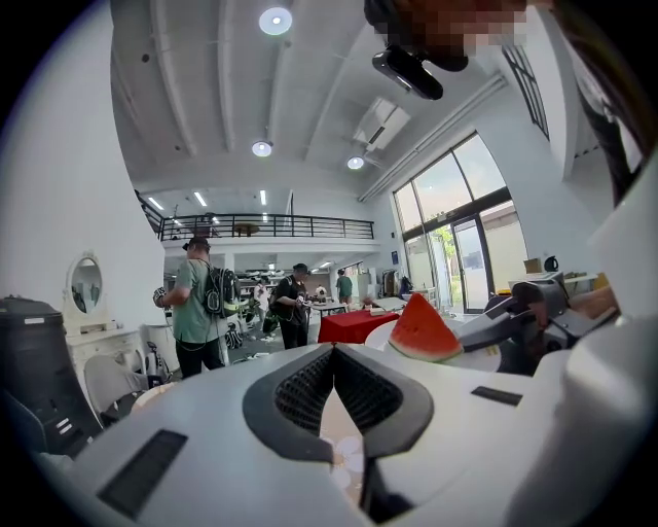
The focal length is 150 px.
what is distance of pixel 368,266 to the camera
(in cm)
approximately 651.7 centimeters
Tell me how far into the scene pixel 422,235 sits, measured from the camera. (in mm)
approximately 4455 millimeters
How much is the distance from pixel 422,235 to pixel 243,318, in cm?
approximately 618.4 centimeters
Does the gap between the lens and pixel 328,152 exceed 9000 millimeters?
no
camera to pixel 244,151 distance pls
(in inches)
approximately 180.2 inches
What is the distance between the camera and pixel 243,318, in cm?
approximately 435.3 centimeters
